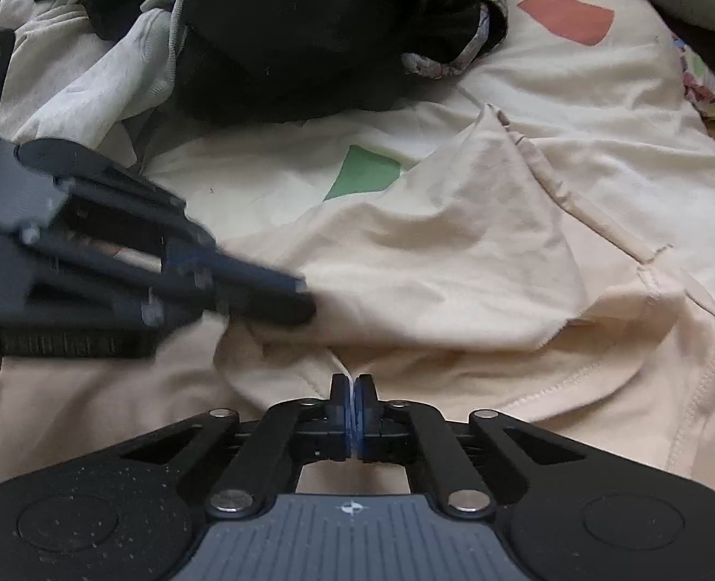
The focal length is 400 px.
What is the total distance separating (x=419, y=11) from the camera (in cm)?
20.0

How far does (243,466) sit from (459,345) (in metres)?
0.115

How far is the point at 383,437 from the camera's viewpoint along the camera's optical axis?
9.1 centimetres

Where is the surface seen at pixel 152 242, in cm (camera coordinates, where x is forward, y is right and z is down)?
(14.4, -8.1, -1.9)

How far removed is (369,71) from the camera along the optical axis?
0.230m

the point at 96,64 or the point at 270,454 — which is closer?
the point at 270,454

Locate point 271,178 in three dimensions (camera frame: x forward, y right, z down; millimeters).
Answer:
(260, -58, -76)

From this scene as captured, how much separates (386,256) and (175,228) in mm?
104

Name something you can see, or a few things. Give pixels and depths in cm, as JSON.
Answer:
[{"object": "light grey garment", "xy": [103, 77], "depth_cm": 22.6}]

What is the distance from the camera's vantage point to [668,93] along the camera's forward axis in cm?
22.2

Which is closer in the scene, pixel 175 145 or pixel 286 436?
pixel 286 436

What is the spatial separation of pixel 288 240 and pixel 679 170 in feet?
0.843

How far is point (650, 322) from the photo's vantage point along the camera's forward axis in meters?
0.142

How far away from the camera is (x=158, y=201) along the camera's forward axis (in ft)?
0.499

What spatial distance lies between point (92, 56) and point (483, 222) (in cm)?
38.8

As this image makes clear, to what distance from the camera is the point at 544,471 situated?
61 mm

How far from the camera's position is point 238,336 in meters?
0.169

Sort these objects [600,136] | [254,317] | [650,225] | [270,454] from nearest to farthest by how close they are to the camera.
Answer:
[270,454] → [254,317] → [650,225] → [600,136]
